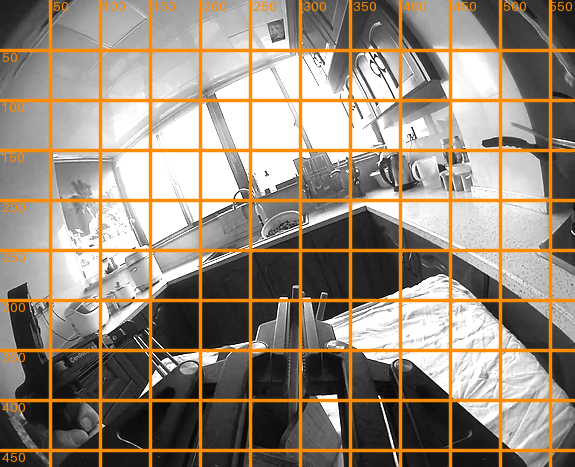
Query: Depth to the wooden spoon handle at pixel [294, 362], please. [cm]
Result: Approximately 11.8 centimeters.
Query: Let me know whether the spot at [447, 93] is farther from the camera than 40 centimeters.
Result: Yes.
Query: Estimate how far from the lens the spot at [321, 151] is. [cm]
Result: Approximately 162.9 centimeters.
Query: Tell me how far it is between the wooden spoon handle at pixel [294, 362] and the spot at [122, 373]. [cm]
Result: Approximately 123.7 centimeters.
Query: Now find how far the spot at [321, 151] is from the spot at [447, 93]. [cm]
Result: Approximately 119.0 centimeters.
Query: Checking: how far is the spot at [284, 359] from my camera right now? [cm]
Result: Approximately 7.4 centimeters.
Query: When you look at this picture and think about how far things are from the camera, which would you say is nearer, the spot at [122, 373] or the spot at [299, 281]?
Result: The spot at [122, 373].
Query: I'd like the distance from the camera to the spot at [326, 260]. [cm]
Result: Approximately 130.5 centimeters.
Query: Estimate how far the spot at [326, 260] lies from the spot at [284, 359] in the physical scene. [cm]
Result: Approximately 124.8 centimeters.
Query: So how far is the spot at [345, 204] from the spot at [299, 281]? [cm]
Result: Approximately 58.9 centimeters.
